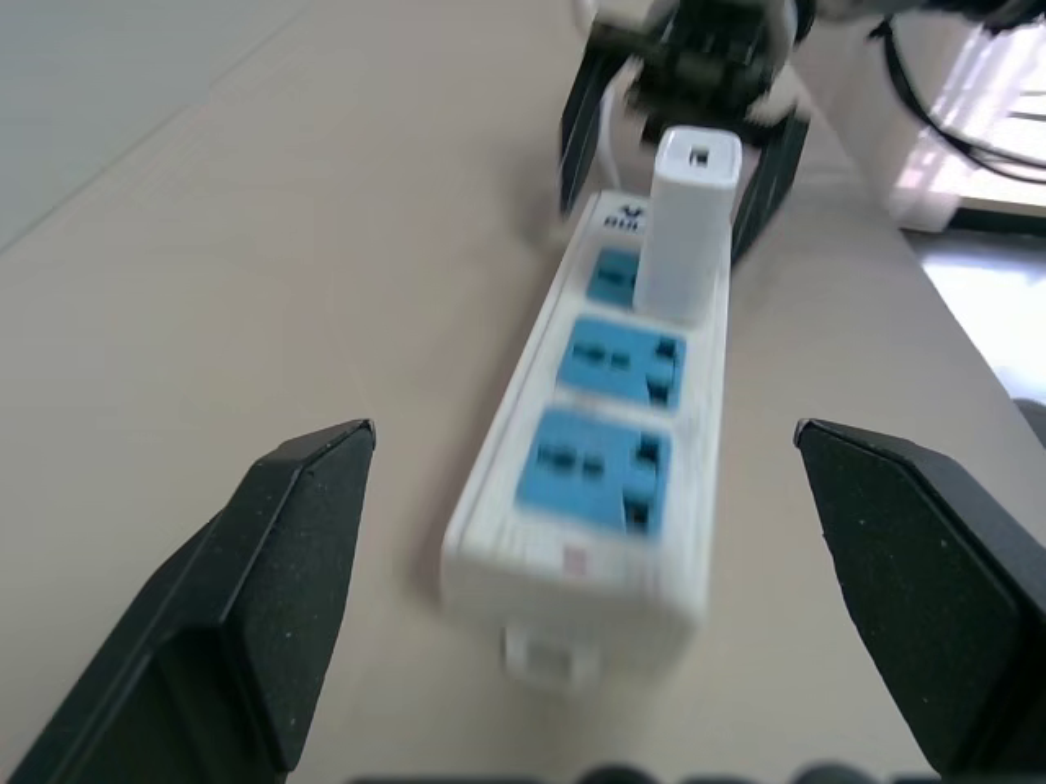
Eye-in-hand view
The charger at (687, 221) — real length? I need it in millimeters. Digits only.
55
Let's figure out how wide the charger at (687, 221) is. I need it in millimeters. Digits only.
23
